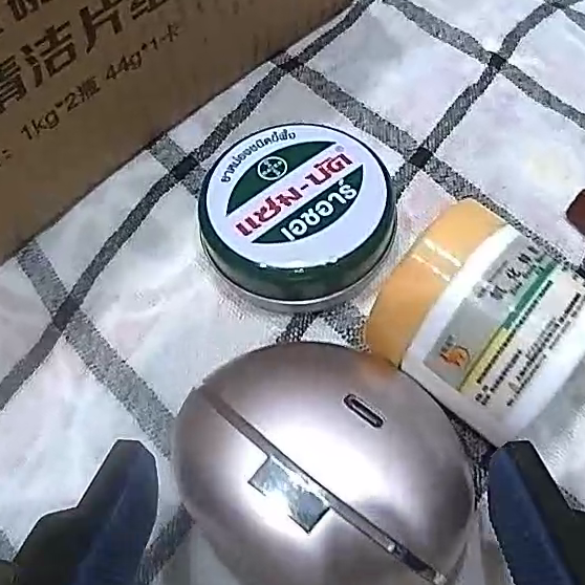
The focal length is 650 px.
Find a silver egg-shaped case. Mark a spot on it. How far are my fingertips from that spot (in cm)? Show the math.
Where the fingertips would meet: pixel (320, 458), depth ≈ 13.1 cm
Silver egg-shaped case: pixel (327, 479), depth ≈ 11.0 cm
Forward = object depth - fingertip depth = 11.0 - 13.1 = -2.1 cm
Right of the fingertips ≈ 0.1 cm
Down from the fingertips ≈ -0.2 cm
Total distance = sqrt(forward^2 + right^2 + down^2) = sqrt((-2.1)^2 + 0.1^2 + (-0.2)^2) = 2.1 cm
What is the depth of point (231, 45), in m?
0.181
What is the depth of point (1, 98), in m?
0.130
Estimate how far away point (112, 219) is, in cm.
17.4
